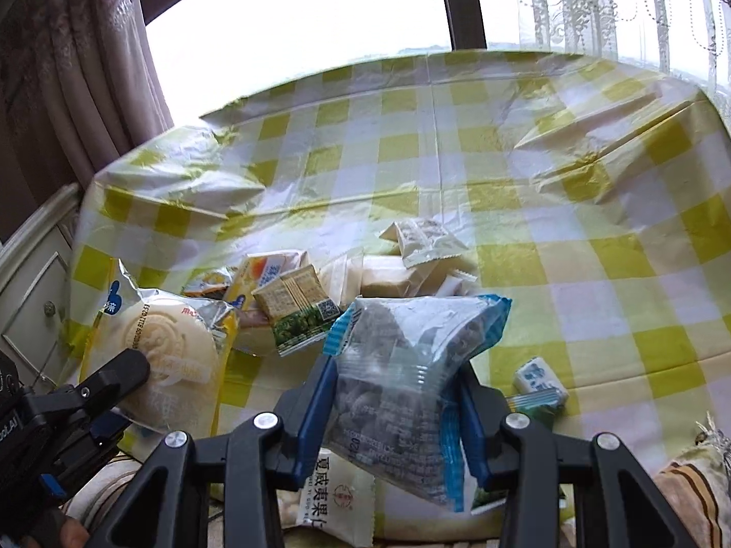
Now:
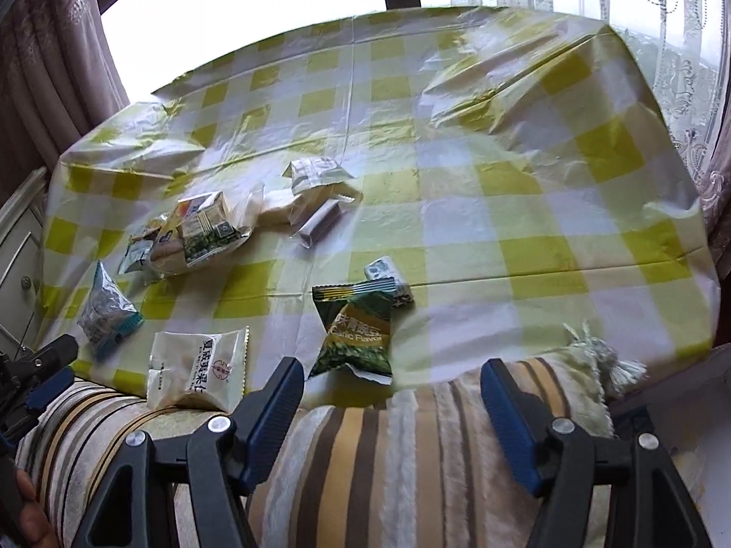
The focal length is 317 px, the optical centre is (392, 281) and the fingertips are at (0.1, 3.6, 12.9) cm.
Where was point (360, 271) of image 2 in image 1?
[507, 374]
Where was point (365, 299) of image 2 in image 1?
[535, 415]
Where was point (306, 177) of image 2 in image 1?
[419, 246]
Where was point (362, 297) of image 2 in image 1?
[531, 413]
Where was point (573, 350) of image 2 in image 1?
[710, 450]
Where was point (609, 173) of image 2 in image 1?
[710, 253]
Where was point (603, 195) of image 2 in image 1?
[705, 276]
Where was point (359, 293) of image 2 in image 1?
[525, 409]
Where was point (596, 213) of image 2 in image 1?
[702, 296]
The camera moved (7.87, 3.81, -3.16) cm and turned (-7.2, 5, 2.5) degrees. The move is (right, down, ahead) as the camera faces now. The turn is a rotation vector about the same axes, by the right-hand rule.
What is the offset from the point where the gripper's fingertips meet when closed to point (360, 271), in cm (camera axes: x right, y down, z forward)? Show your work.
In image 1: (507, 374)
Lens distortion: small
Without the rotation = (507, 374) rotated by (7.2, -5, -2.5) degrees = (477, 326)
Disparity in x = 477 - 360 = 117 px
Pixels from centre = 477 - 392 = 85 px
Depth = (focal length · move right - pixels from centre · move ahead) / disparity = (317 · 7.87 - 85 · (-3.16)) / 117 = (2494.79 - (-268.6)) / 117 = 2763.39 / 117 = 23.6 cm
Right of the camera = (x - centre x) · depth / focal length = (360 - 392) · 23.6 / 317 = -2.4 cm
Down from the camera = (y - centre y) · depth / focal length = (271 - 281) · 23.6 / 317 = -0.7 cm
Offset = (right, down, depth) - fingertips = (-2.4, -0.7, 23.6) - (0.1, 3.6, 12.9) = (-2.5, -4.3, 10.7) cm
Would closing now pinch that exact spot? no
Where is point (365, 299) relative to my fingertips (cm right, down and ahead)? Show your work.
In image 1: (535, 415)
Lens distortion: too large to triangulate
Estimated depth ≈ 18.5 cm
Right of the camera = (x - centre x) · depth / focal length = (365 - 392) · 18.5 / 317 = -1.6 cm
Down from the camera = (y - centre y) · depth / focal length = (299 - 281) · 18.5 / 317 = 1.1 cm
Offset = (right, down, depth) - fingertips = (-1.6, 1.1, 18.5) - (0.1, 3.6, 12.9) = (-1.7, -2.5, 5.6) cm
Would closing now pinch that exact spot? no
